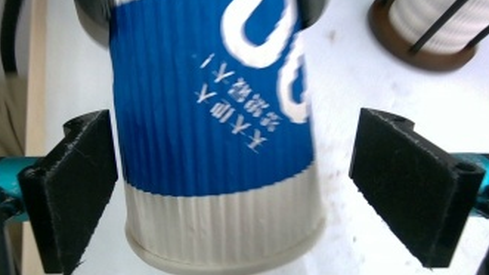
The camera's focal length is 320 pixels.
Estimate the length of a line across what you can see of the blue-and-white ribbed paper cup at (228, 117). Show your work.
True span ≈ 5.7 cm
Edges: (118, 128), (308, 110)
Apparent span = √((308 − 118)² + (128 − 110)²) = 191 px
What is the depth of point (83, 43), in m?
0.271
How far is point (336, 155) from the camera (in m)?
0.247
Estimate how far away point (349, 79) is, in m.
0.286
